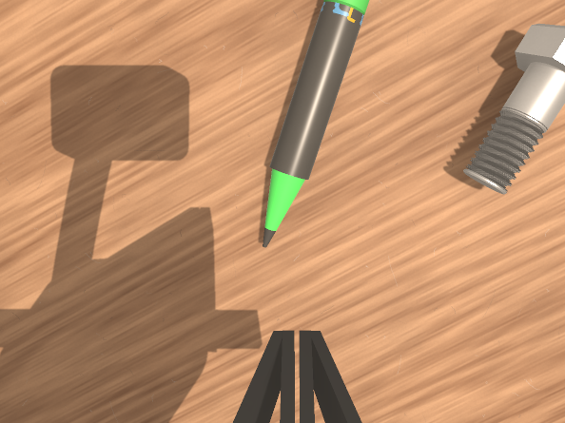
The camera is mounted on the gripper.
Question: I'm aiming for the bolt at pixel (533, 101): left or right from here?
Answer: right

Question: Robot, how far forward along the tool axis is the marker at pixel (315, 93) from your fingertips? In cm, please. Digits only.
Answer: 13.4

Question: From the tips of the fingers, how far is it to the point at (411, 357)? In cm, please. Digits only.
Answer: 16.3

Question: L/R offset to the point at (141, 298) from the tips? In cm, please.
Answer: 7.1 to the left

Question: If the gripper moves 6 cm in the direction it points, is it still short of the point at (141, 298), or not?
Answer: yes

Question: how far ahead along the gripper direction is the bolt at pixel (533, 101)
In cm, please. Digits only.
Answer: 12.5

